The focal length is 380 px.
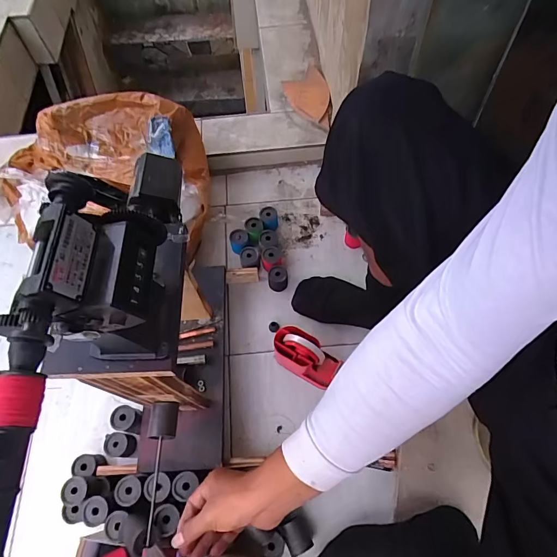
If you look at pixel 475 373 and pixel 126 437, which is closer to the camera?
pixel 475 373

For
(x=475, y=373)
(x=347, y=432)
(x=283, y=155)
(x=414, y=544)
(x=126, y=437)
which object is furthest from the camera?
(x=283, y=155)

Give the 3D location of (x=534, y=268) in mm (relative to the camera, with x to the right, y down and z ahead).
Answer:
(181, -7, 268)

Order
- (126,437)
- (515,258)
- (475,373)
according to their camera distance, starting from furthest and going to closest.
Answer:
(126,437) > (475,373) > (515,258)

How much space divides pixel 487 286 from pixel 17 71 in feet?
5.701

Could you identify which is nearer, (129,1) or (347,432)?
(347,432)

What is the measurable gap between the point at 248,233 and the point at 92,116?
441mm

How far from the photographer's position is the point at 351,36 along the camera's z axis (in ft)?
2.340

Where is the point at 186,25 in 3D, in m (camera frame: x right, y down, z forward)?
(-0.513, -1.410, 2.123)

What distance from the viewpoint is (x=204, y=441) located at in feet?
2.217

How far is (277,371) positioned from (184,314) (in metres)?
0.226

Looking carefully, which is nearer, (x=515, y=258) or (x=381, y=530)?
(x=515, y=258)

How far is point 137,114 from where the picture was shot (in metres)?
0.862

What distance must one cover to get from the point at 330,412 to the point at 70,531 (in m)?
0.621

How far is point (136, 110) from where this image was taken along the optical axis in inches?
33.87

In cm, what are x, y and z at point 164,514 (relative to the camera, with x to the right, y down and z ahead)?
(-18.4, 38.0, 61.1)

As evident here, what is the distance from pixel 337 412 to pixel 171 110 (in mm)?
762

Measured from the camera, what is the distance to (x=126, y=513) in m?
0.609

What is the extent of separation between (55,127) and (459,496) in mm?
1105

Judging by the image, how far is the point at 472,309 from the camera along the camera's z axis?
1.011ft

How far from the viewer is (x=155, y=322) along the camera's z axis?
17.01 inches

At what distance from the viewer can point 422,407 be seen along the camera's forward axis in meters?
0.367

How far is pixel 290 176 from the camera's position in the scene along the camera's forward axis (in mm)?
1036
